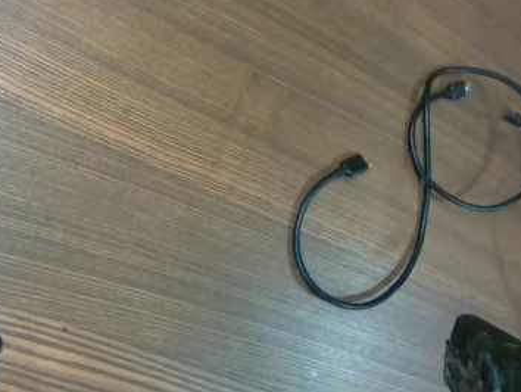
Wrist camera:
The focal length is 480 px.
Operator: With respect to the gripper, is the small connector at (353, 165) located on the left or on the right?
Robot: right
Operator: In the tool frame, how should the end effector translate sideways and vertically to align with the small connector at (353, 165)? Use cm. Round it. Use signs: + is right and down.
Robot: (11, 11)
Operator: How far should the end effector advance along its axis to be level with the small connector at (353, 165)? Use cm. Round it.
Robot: 29
